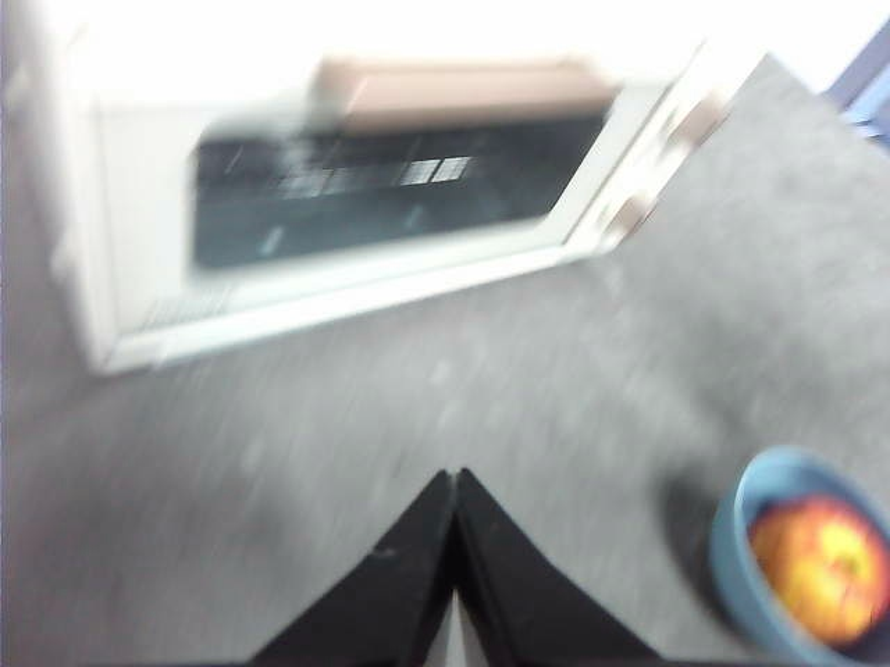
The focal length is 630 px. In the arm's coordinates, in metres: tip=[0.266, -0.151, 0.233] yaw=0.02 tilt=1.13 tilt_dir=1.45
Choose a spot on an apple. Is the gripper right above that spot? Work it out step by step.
Apple: at (823, 559)
Spot straight below the gripper: below the picture
Gap right in the picture ≈ 0.254 m
Gap up in the picture ≈ 0.084 m
Picture right, in the arm's axes = (cos(yaw), sin(yaw)) = (cos(0.02), sin(0.02)) = (1.000, 0.020)
Picture up, in the arm's axes = (-sin(yaw), cos(yaw)) = (-0.020, 1.000)
Move = gap right × picture right + gap up × picture up = 0.254 × (1.000, 0.020) + 0.084 × (-0.020, 1.000) = (0.252, 0.089) m
New position = tip + move = (0.266, -0.151) + (0.252, 0.089) = (0.518, -0.062) m
Length of the move = √(0.252² + 0.089²) = 0.267 m
Lined up (within 0.02 m)? 0.267 ≥ 0.02, so no
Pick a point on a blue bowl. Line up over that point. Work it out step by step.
Blue bowl: at (783, 473)
Spot straight below the gripper: below the picture
Gap right in the picture ≈ 0.262 m
Gap up in the picture ≈ 0.145 m
Picture right, in the arm's axes = (cos(yaw), sin(yaw)) = (cos(0.02), sin(0.02)) = (1.000, 0.020)
Picture up, in the arm's axes = (-sin(yaw), cos(yaw)) = (-0.020, 1.000)
Move = gap right × picture right + gap up × picture up = 0.262 × (1.000, 0.020) + 0.145 × (-0.020, 1.000) = (0.259, 0.150) m
New position = tip + move = (0.266, -0.151) + (0.259, 0.150) = (0.525, -0.001) m
Length of the move = √(0.259² + 0.150²) = 0.299 m
Lined up to begin with (within 0.02 m)? 0.299 ≥ 0.02, so no
